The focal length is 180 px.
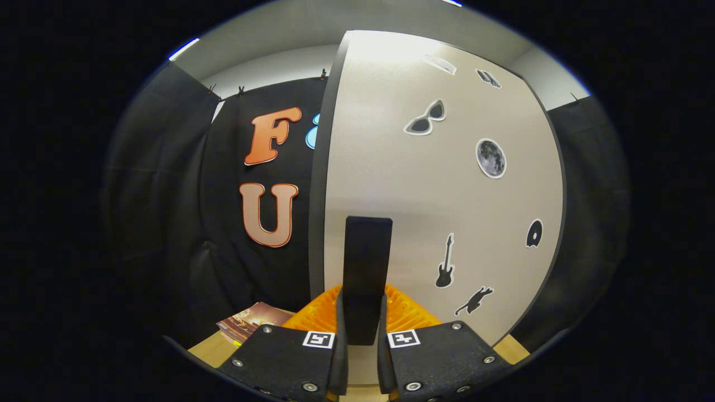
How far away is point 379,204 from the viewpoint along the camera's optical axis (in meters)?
0.151

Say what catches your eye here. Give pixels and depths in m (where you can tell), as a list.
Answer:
- wooden table (209, 349)
- cabinet door (447, 184): 0.151 m
- book (248, 322): 0.380 m
- dark upright handle (366, 273): 0.124 m

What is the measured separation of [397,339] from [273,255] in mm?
718

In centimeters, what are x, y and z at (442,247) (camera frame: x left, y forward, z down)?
(-7.4, 15.6, 4.2)

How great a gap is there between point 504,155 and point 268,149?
2.650 feet

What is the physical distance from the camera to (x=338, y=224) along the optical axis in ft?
0.493

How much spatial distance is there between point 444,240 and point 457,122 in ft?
0.443

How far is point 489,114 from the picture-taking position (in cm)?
14.7

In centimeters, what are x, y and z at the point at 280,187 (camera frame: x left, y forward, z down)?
(32.1, 65.7, -9.3)

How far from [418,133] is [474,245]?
0.136 meters

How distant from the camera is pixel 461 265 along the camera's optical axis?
158 mm

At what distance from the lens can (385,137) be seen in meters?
0.148

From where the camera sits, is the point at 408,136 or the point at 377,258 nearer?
the point at 377,258

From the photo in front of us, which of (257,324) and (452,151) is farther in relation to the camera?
(257,324)

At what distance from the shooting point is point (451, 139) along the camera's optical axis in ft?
0.487

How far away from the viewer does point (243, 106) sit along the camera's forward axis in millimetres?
709

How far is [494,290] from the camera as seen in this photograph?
0.534 ft

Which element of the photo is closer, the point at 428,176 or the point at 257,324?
the point at 428,176
